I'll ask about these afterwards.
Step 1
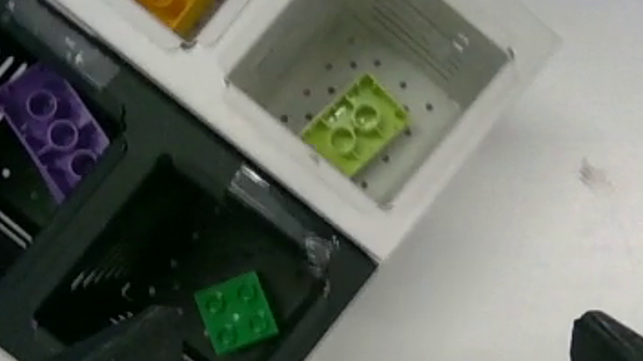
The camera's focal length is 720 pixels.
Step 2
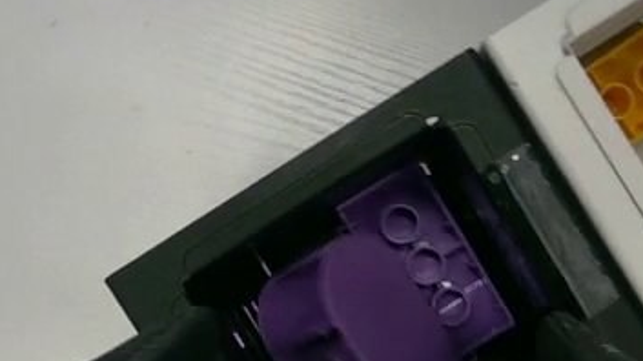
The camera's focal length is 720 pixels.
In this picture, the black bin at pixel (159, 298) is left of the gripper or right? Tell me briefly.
For the black bin at pixel (159, 298), it's left.

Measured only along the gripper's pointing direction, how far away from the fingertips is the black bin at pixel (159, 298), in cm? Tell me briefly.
Still 1.7 cm.

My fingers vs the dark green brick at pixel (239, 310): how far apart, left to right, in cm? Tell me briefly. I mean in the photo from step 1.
Close to 7.0 cm left.

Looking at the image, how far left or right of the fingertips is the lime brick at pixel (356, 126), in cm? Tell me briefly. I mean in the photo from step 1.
About 1.5 cm left.

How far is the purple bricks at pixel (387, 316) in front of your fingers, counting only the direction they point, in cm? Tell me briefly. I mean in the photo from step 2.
3.2 cm ahead.

